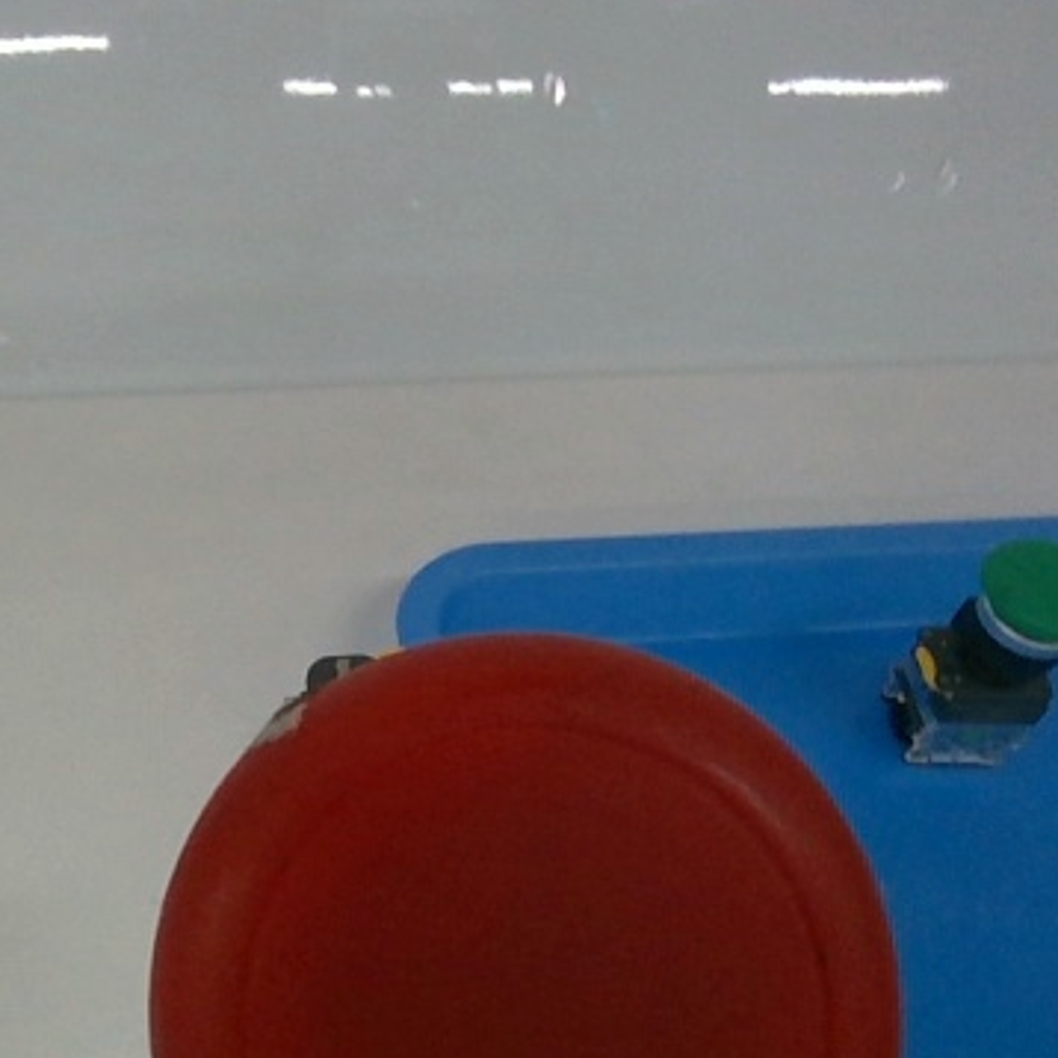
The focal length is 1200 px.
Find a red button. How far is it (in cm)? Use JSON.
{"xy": [530, 985], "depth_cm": 6.3}
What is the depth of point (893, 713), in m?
0.40
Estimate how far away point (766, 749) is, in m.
0.06
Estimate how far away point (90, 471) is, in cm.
46.4
